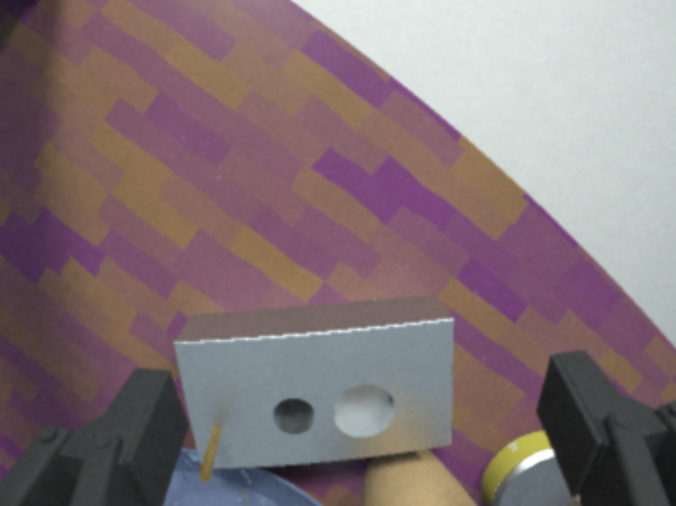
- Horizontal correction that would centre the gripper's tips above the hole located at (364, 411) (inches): 3.5 in
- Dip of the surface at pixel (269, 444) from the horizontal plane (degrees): 0 deg
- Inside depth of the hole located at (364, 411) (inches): 0.7 in
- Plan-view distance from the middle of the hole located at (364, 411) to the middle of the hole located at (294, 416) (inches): 1.6 in
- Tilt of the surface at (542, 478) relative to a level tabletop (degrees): 0 deg
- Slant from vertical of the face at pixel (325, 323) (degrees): 1 deg
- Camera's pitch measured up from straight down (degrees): 12 deg
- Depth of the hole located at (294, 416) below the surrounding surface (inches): 1.4 in
